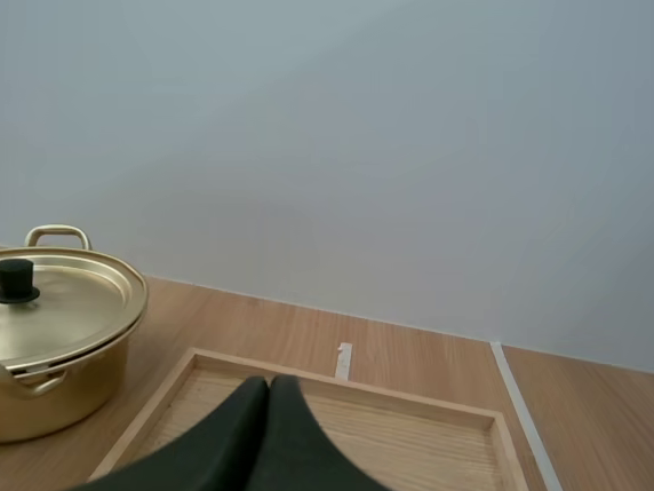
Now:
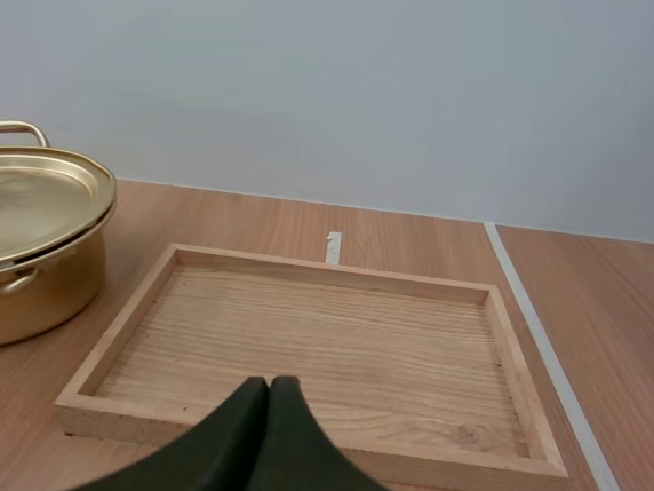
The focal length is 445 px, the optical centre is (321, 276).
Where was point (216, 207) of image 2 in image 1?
[234, 311]
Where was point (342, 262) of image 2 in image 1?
[351, 377]
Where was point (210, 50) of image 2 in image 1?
[245, 173]
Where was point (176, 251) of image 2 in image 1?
[195, 355]
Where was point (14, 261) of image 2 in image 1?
[49, 364]
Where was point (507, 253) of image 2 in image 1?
[512, 376]
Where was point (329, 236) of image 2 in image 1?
[340, 347]
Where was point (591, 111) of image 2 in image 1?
[590, 248]
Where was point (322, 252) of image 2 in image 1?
[333, 364]
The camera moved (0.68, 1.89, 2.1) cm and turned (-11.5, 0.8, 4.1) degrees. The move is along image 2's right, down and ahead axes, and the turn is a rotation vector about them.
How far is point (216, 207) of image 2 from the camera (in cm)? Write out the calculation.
Match in image 1: (234, 311)
Lens distortion: small
Without the rotation = (234, 311) rotated by (11.5, -0.8, -4.1) degrees = (227, 228)
Parallax in y = 228 - 207 = 21 px
Pixels from centre = 228 - 276 = -48 px
Depth = (focal length * move down - pixels from centre * move ahead) / parallax = (445 * 1.89 - (-48) * 2.1) / 21 = (841.05 - (-100.8)) / 21 = 941.85 / 21 = 44.9 cm
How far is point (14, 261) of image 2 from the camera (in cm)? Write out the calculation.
Match in image 1: (49, 364)
Lens distortion: small
Without the rotation = (49, 364) rotated by (11.5, -0.8, -4.1) degrees = (51, 293)
Parallax in x = 51 - 14 = 37 px
Pixels from centre = 51 - 321 = -270 px
Depth = (focal length * move right - pixels from centre * move ahead) / parallax = (445 * 0.68 - (-270) * 2.1) / 37 = (302.6 - (-567)) / 37 = 869.6 / 37 = 23.5 cm
